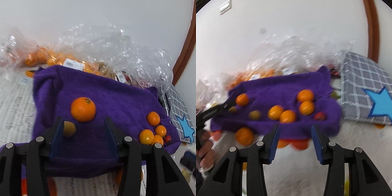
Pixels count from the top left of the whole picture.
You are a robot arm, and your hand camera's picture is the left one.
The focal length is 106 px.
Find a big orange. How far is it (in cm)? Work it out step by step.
Location: (83, 109)
Edges: (70, 109), (96, 109)
Apparent size = 96 - 70 = 26 px
Actual size ≈ 4.3 cm
Depth = focal length · actual size / apparent size = 106 · 4.3 / 26 = 17.5 cm
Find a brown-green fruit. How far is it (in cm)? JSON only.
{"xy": [69, 129], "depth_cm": 14.1}
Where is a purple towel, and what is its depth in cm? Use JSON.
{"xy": [119, 96], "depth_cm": 28.6}
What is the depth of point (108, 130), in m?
0.094
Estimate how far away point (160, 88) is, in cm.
33.3
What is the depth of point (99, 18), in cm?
31.0
